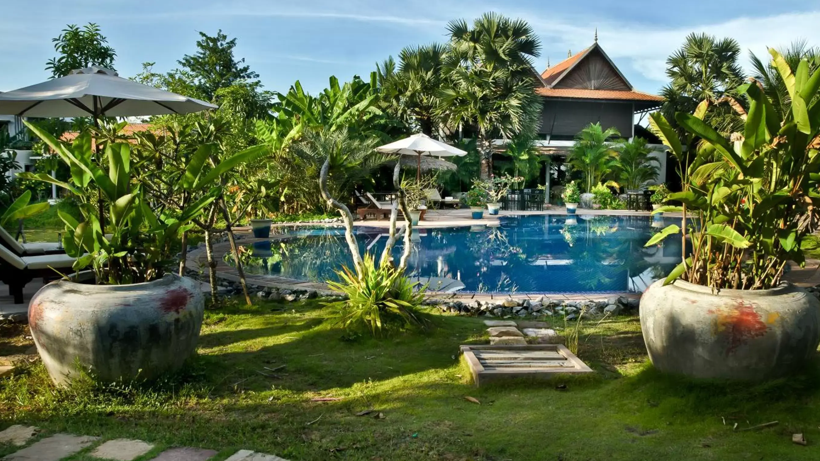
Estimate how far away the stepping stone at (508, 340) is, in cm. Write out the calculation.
Edge pixels: (489, 341), (526, 341)
Actual span ≈ 34.2 cm
Span in the image = 526 - 489 = 37 px
Focal length ≈ 620 px
Depth = focal length × actual span / span in the image = 620 × 34.2 / 37 = 573.1 cm
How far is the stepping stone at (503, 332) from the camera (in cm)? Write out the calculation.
Edge pixels: (487, 331), (521, 331)
Actual span ≈ 33.3 cm
Span in the image = 521 - 487 = 34 px
Depth = focal length × actual span / span in the image = 620 × 33.3 / 34 = 607.2 cm
